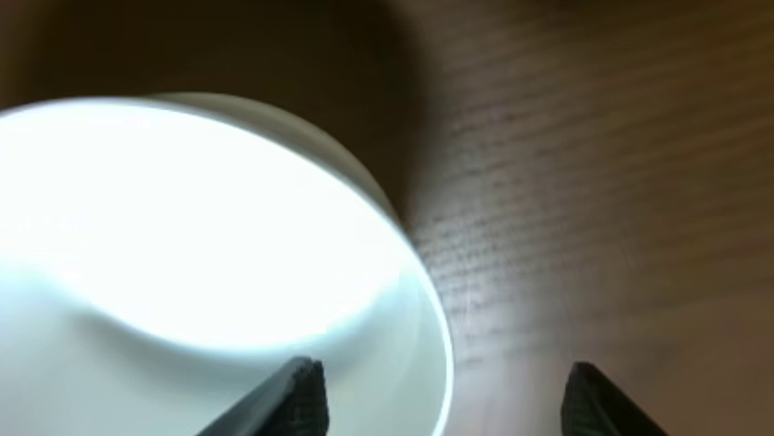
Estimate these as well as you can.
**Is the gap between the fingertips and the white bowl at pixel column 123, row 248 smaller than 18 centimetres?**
Yes

